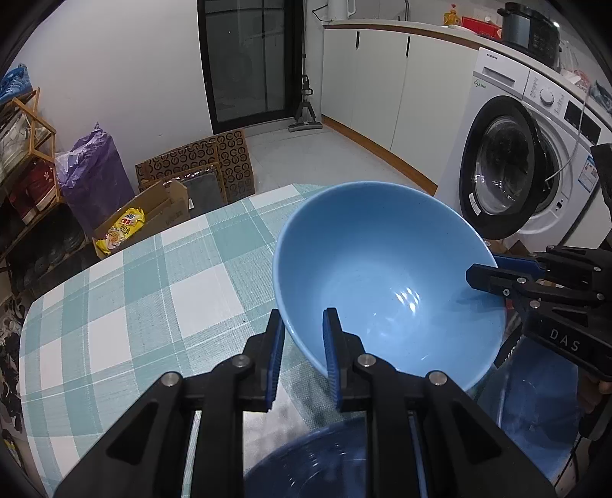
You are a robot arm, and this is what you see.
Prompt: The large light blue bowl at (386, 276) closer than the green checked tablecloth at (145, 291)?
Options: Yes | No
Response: Yes

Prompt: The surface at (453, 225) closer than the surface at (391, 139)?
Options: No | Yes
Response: Yes

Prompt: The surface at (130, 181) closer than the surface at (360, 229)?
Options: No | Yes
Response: No

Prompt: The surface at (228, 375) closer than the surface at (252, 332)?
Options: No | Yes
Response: Yes

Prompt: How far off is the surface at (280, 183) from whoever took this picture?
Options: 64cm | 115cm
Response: 115cm

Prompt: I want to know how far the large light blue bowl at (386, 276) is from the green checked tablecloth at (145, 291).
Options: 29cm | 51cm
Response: 29cm

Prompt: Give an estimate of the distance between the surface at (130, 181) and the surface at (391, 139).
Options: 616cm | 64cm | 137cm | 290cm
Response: 137cm

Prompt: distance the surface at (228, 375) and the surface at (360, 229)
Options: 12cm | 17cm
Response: 17cm

